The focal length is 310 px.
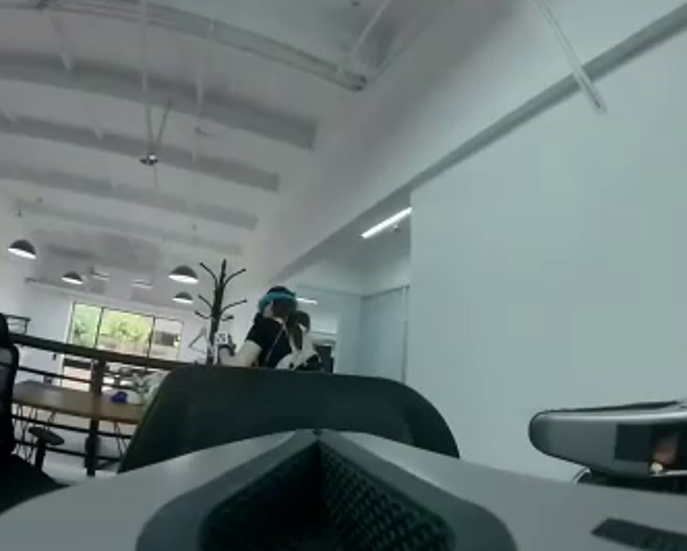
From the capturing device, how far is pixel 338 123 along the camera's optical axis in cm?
303.7

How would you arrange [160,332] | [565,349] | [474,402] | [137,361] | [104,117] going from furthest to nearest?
[160,332] > [104,117] > [137,361] > [474,402] > [565,349]

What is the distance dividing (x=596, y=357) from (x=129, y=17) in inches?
136.75

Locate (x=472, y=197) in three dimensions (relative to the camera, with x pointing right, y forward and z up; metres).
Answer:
(0.595, 1.376, 0.354)

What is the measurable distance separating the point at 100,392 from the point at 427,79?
3.040 meters

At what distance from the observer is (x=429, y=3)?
1831 millimetres

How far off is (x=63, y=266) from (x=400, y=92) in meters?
6.643

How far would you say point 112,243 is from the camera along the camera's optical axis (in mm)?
5262

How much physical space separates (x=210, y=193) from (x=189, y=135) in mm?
1349

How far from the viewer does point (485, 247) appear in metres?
1.264

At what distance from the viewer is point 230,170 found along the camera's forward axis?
14.476 ft

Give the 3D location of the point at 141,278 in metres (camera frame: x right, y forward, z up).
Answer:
(-3.910, 5.392, -0.064)

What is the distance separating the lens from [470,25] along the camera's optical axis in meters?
1.439

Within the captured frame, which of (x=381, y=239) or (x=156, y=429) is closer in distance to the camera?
(x=156, y=429)

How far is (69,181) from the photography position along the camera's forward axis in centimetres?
414.9

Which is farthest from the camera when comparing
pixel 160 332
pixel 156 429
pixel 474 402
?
pixel 160 332

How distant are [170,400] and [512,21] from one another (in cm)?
189.1

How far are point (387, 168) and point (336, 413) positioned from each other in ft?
6.279

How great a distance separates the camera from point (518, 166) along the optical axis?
46.11 inches

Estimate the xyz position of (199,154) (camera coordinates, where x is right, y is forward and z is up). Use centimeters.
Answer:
(-209.2, 415.1, 179.5)

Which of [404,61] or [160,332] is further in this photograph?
[160,332]

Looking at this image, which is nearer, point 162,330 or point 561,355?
point 561,355

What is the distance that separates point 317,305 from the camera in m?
5.444
